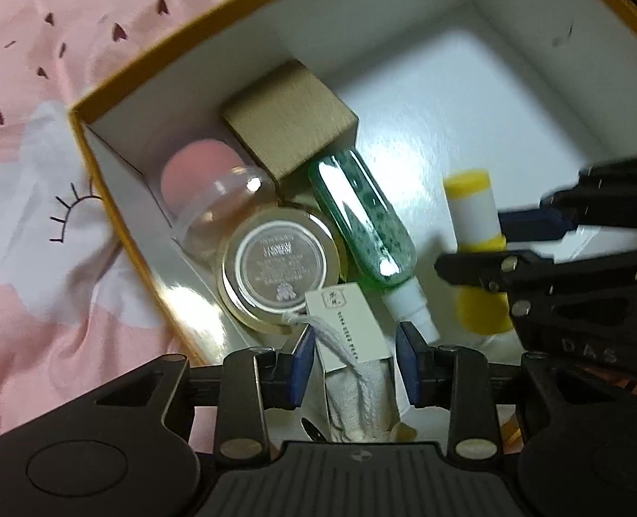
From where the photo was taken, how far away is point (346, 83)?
0.268 meters

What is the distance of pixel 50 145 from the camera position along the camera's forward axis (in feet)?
0.640

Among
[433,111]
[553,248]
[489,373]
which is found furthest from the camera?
[433,111]

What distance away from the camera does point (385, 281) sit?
0.662ft

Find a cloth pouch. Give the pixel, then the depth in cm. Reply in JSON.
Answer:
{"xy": [347, 404], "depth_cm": 13.0}

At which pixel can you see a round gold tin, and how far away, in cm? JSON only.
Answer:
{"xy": [278, 267], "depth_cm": 22.5}

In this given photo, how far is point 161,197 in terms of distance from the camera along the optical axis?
218mm

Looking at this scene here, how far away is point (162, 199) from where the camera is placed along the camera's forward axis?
8.57 inches

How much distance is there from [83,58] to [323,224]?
0.200 metres

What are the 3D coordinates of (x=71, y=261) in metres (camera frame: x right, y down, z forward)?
(-0.143, 0.003, 0.198)

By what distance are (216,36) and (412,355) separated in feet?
0.552

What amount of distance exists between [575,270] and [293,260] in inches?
5.89

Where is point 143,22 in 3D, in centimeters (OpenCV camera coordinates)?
(-12.3, -15.6, 21.9)

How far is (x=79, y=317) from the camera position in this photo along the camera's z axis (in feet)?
0.651

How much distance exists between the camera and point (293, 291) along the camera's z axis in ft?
0.733

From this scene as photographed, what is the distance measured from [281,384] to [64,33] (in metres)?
0.306

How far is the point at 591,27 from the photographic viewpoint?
0.631ft

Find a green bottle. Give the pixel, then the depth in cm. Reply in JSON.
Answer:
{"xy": [363, 222], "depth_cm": 21.0}

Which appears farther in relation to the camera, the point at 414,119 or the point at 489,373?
the point at 414,119

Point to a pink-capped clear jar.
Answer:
[210,188]

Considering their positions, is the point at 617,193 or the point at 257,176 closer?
the point at 617,193

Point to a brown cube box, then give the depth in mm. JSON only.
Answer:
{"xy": [291, 127], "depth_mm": 219}
